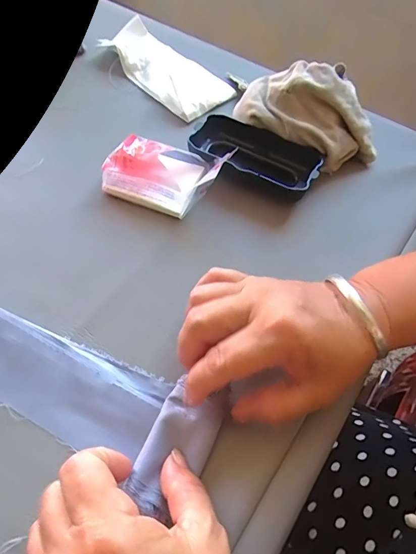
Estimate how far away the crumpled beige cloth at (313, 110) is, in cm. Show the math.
Edge pixels: (233, 116), (367, 116)
True size: about 11.7 cm
Size in pixels = 367 - 233 = 134 px
Focal length: about 400 px
Depth = focal length * true size / size in pixels = 400 * 11.7 / 134 = 34.9 cm
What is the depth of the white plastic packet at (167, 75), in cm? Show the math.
Edge pixels: (115, 35), (214, 109)
True size: about 12.9 cm
Size in pixels = sqrt((214 - 115)^2 + (109 - 35)^2) = 124 px
Depth = focal length * true size / size in pixels = 400 * 12.9 / 124 = 41.6 cm
